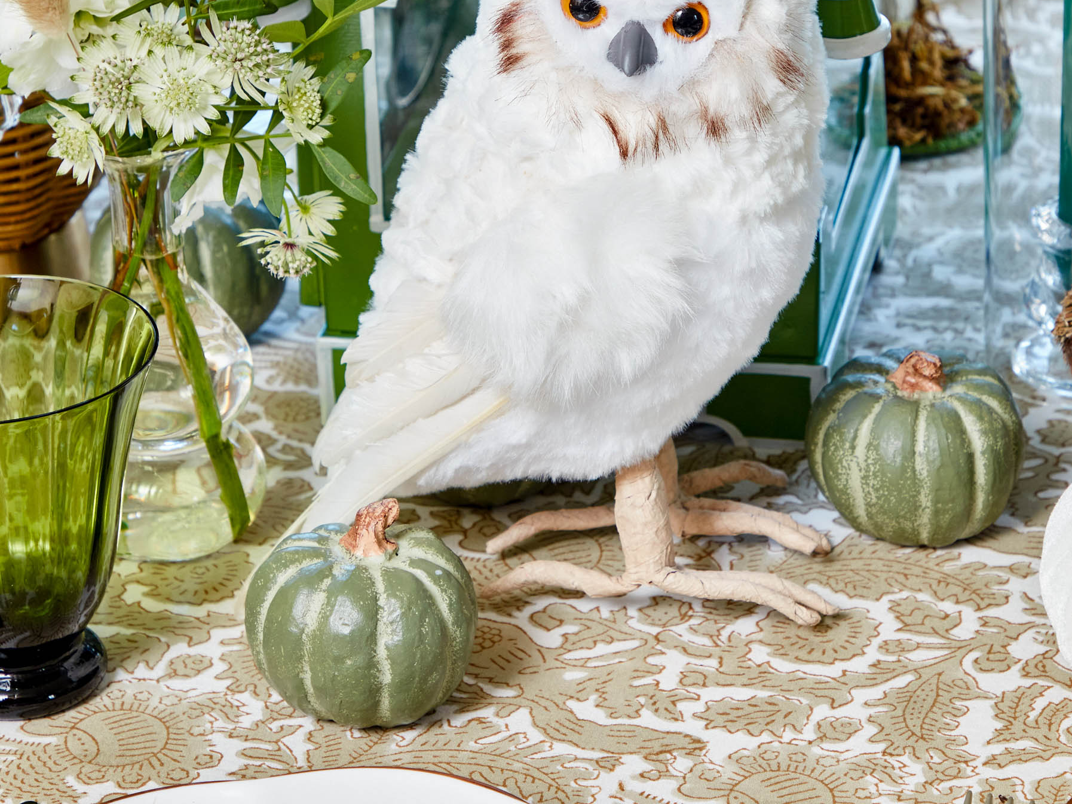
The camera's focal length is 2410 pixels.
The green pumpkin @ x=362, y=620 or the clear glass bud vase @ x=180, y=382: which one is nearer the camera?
green pumpkin
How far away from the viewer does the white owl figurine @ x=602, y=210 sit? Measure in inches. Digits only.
32.0
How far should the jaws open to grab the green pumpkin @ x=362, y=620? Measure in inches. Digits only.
3.0
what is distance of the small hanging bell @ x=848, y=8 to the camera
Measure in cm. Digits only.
90.3
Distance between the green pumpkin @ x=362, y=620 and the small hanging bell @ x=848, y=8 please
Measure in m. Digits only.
0.294
